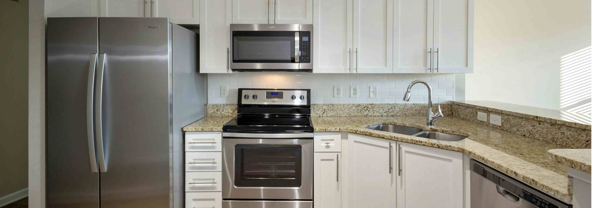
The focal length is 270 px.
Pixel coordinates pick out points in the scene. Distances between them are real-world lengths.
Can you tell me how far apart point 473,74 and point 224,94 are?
2.72 meters

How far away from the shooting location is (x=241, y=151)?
2061mm

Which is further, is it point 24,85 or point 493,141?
point 24,85

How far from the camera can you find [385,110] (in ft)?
8.79

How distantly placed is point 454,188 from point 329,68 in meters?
1.29

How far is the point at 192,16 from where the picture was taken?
2.30 meters

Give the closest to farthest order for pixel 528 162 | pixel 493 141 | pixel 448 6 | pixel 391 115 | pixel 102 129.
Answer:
pixel 528 162, pixel 493 141, pixel 102 129, pixel 448 6, pixel 391 115

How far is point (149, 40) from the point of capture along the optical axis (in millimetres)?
1863

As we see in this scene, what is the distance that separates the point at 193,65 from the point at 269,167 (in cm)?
108

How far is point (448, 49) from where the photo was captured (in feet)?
7.51

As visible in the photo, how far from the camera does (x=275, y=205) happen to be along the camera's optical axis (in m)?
2.06

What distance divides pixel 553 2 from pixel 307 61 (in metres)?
2.96

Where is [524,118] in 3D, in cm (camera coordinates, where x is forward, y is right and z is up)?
(167, 141, -9)

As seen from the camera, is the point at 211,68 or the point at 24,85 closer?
the point at 211,68

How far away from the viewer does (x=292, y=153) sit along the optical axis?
205 cm

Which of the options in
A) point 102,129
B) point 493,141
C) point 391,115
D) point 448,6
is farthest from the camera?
point 391,115

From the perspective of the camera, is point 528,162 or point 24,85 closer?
point 528,162

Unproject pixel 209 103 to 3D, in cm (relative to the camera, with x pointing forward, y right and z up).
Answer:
(267, -85, 0)

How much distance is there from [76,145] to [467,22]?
314 cm

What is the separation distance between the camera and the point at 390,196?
1.83 meters

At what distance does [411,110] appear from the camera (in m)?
2.67

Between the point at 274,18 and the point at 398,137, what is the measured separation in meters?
1.39

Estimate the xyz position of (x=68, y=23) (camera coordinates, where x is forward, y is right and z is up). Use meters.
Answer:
(1.85, -1.55, 0.55)
